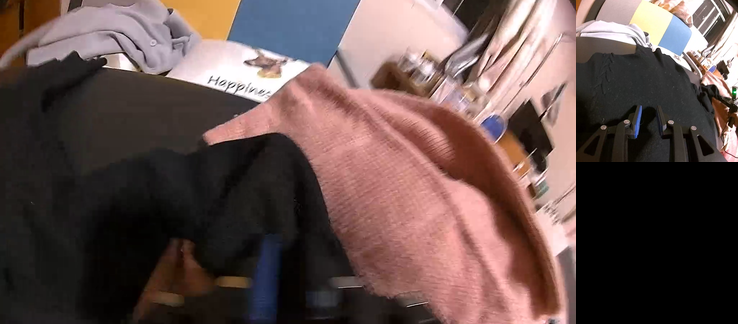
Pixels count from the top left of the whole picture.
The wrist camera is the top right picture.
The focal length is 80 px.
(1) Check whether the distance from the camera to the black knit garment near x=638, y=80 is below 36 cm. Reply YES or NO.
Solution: YES.
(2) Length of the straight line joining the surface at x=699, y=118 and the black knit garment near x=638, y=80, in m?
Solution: About 0.212 m, straight-line.
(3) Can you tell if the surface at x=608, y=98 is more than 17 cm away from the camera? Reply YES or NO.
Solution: NO.
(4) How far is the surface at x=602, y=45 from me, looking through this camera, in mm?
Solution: I'd estimate 180 mm.
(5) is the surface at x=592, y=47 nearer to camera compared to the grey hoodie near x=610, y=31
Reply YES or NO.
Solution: YES.
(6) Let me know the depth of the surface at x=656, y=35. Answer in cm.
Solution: It's 73.1 cm away.
